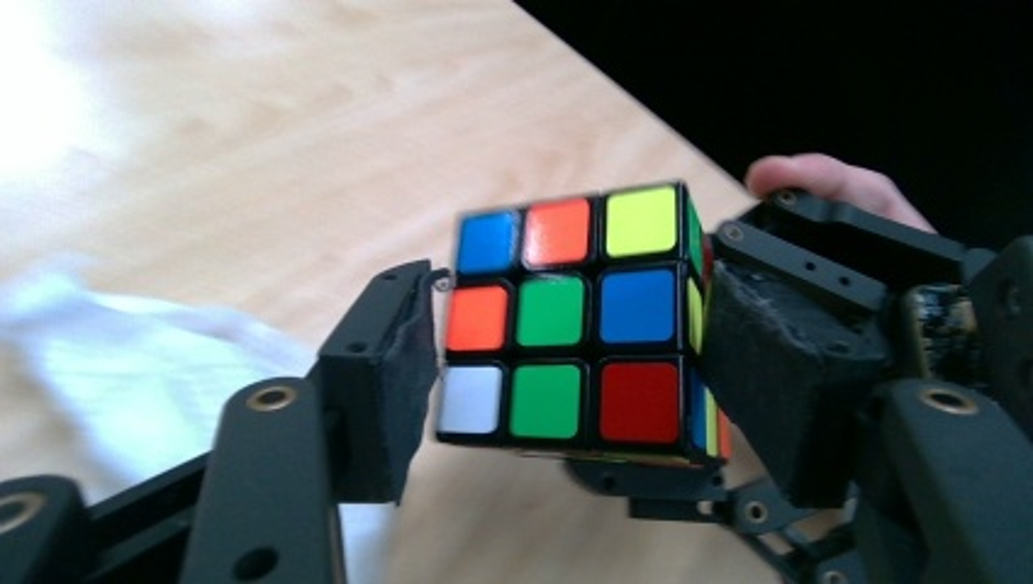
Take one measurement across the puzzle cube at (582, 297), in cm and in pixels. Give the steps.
Physical size ≈ 5.7 cm
Endpoints: (582, 198), (582, 456)
Size in the image = 456 − 198 = 258 px
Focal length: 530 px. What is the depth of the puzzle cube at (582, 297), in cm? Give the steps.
Distance from the camera = focal length × physical size / size in the image = 530 × 5.7 / 258 = 11.7 cm
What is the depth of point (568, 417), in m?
0.107
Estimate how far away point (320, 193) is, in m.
0.250
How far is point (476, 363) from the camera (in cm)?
12.0
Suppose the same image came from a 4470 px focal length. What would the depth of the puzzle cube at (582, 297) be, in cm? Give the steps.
Distance from the camera = focal length × physical size / size in the image = 4470 × 5.7 / 258 = 98.8 cm
